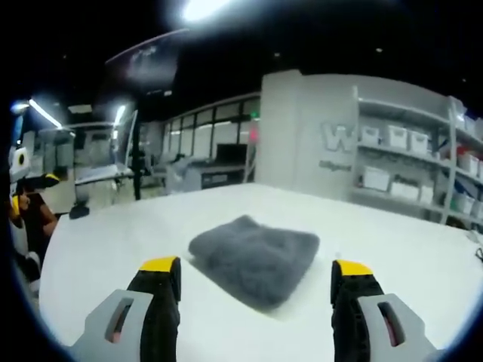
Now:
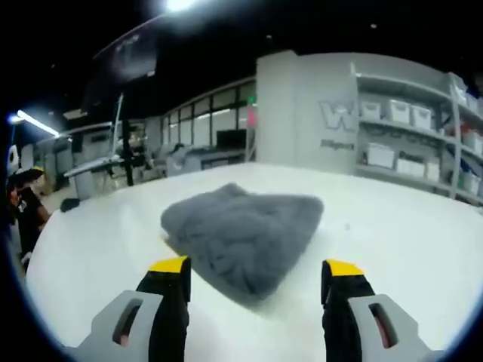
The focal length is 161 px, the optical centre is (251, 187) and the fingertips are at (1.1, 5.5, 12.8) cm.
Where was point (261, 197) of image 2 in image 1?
[270, 230]
